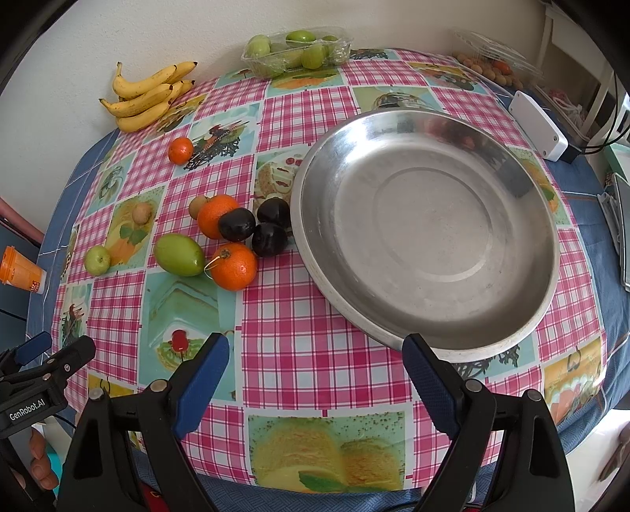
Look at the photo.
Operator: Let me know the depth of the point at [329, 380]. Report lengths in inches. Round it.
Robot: 6
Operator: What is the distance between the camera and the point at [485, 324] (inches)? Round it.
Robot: 6
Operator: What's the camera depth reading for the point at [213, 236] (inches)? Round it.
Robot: 8
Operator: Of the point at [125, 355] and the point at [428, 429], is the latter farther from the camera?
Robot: no
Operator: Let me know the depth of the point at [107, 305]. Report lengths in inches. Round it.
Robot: 8
